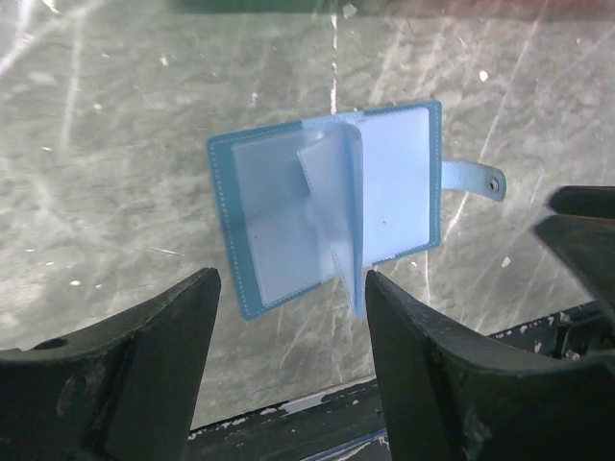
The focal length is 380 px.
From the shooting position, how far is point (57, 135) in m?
0.172

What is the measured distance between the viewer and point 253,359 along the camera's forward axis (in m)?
0.252

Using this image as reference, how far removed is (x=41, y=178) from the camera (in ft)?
0.572

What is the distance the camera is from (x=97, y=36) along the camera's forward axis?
16.7 centimetres

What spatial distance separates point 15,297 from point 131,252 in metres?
0.057

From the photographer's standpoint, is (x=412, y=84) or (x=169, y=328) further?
(x=412, y=84)

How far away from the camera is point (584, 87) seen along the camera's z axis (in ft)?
1.000

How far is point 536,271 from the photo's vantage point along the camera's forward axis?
1.148 feet

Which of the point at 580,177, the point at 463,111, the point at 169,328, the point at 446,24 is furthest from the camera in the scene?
the point at 580,177

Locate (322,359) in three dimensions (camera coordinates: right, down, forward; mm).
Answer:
(12, 93, 276)

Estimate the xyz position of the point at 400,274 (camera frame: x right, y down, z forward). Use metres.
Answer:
(0.070, 0.031, 0.282)

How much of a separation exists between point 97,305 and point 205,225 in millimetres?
72

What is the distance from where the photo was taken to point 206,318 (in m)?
0.141

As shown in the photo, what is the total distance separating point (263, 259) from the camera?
9.17 inches

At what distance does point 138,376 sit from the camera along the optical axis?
3.42 inches

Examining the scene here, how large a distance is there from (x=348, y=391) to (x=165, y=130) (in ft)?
0.756

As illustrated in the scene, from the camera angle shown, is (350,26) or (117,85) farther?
(350,26)

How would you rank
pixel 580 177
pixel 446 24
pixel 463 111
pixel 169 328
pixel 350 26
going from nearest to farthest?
pixel 169 328 → pixel 350 26 → pixel 446 24 → pixel 463 111 → pixel 580 177

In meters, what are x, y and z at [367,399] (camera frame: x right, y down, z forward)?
(0.050, 0.136, 0.306)

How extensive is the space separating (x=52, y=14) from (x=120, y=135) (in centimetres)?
5.4

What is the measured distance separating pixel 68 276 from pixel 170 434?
12.4cm

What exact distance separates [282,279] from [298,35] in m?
0.143

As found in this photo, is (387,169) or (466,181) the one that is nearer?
(387,169)
